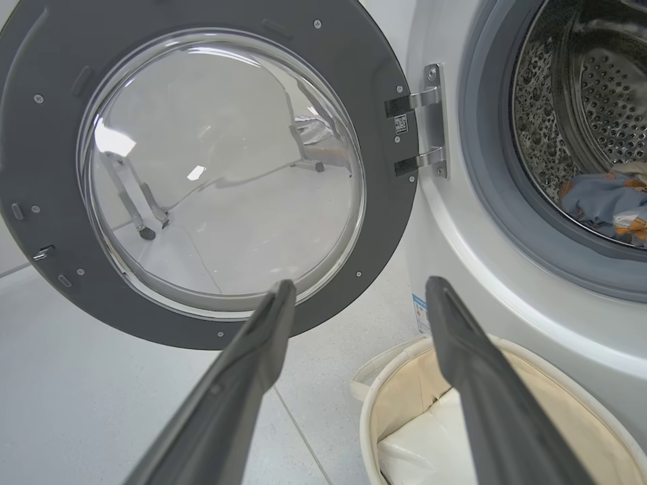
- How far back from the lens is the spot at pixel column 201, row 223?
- 40.7 cm
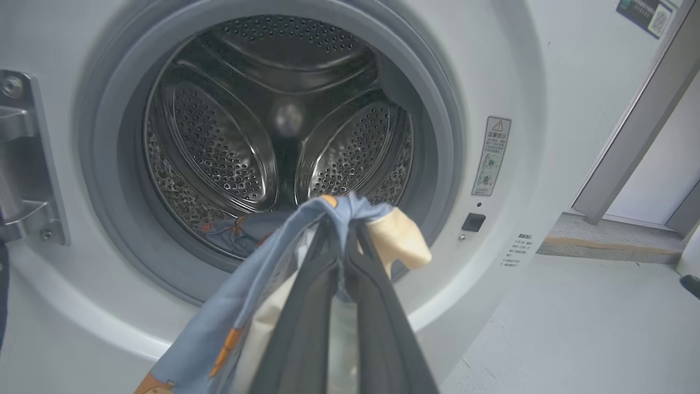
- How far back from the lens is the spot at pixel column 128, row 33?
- 17.2 cm
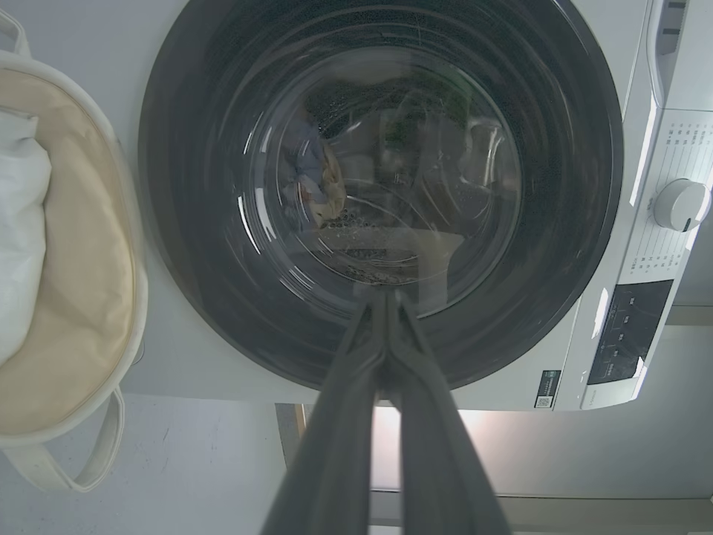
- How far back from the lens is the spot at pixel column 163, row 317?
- 53.5 cm
